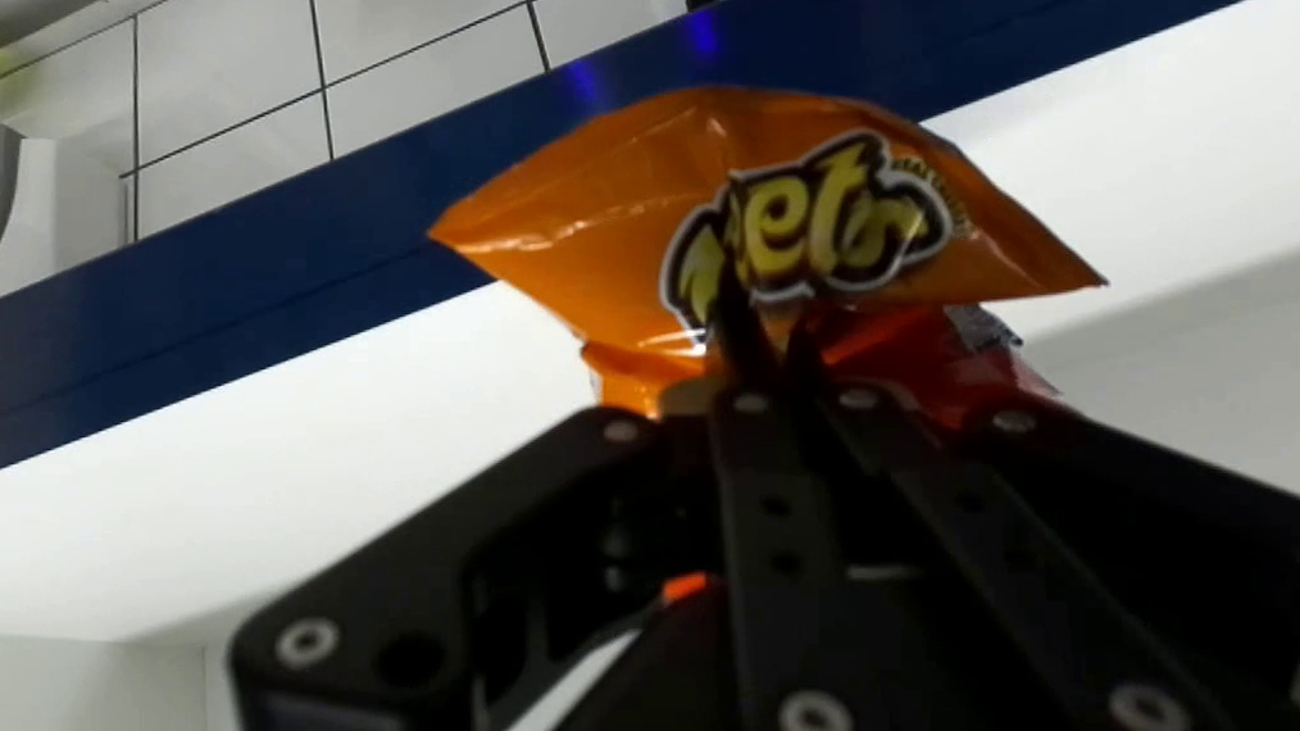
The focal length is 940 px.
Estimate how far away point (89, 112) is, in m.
0.941
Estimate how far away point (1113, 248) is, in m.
0.391
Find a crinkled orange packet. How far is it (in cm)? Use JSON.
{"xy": [798, 187], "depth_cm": 14.3}
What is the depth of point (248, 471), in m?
0.381
